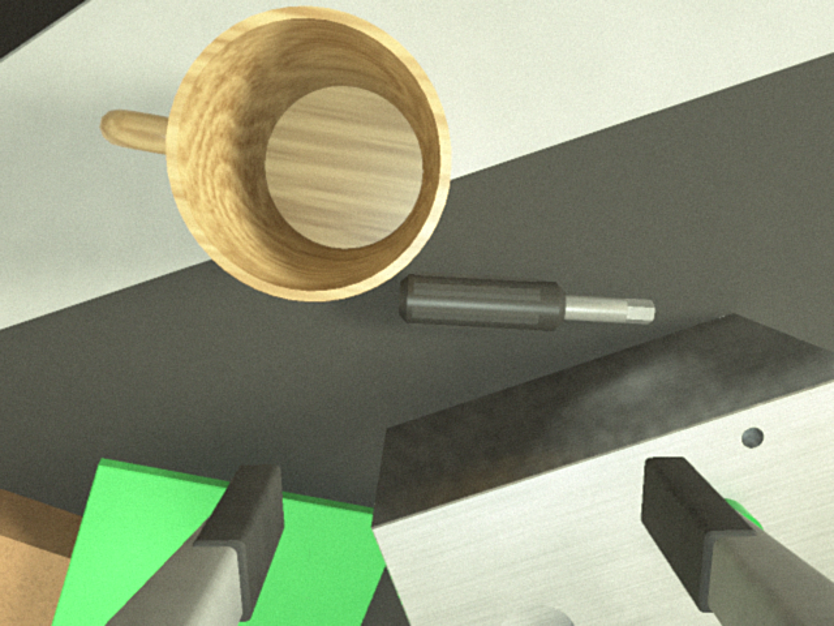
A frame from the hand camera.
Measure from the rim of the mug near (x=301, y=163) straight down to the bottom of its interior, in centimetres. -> 6.7
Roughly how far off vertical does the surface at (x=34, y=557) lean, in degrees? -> 90
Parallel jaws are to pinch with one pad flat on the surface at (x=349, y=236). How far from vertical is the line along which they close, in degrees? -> 0
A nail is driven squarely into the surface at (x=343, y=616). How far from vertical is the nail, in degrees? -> 17
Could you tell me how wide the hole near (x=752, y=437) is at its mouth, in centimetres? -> 0.6
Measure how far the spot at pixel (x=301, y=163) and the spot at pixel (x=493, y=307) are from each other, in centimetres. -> 8.5
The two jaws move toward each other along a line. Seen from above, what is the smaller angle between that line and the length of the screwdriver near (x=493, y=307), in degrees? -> 4
